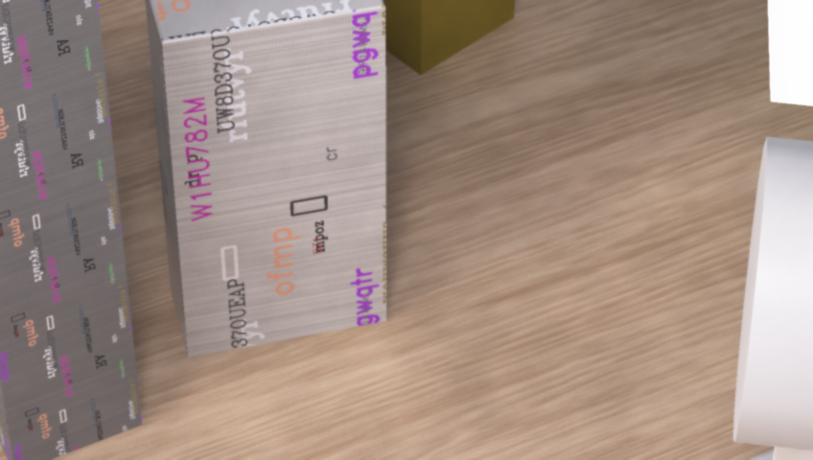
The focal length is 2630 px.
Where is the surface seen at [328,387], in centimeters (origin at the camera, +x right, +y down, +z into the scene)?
(-3.3, 6.7, 111.1)

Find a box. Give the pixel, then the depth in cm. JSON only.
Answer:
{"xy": [271, 166], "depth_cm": 105.5}

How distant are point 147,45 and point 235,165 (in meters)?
0.23

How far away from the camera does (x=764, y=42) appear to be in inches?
49.93

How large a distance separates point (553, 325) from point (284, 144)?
0.16 meters

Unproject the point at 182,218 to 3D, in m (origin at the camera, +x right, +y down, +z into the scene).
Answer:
(-0.090, -0.005, 1.063)

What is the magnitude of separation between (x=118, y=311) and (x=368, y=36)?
148 millimetres

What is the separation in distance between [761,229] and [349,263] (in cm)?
28.8

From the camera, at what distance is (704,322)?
1139 millimetres

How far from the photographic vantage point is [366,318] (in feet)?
3.72

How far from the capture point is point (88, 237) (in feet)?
3.31

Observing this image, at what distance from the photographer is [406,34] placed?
1243mm

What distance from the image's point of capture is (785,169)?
870mm

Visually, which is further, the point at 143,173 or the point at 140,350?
the point at 143,173

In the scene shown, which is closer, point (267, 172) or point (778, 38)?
point (778, 38)

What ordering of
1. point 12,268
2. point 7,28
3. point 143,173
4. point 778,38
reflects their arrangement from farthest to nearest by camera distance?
point 143,173
point 12,268
point 7,28
point 778,38

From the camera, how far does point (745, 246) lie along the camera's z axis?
117.1 centimetres

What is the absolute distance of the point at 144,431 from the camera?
1.09m
